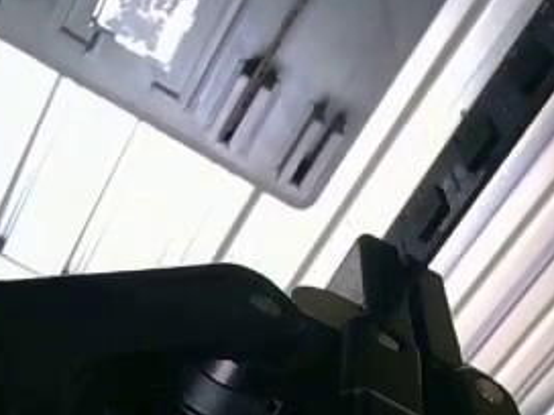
farther one between the ram at (526,86) and the surface at (104,100): surface at (104,100)
3D distance between the surface at (310,80) and the ram at (526,86) (centimeters): 22.5
Distance (the surface at (104,100), the surface at (375,200)) (centimeters): 13.3
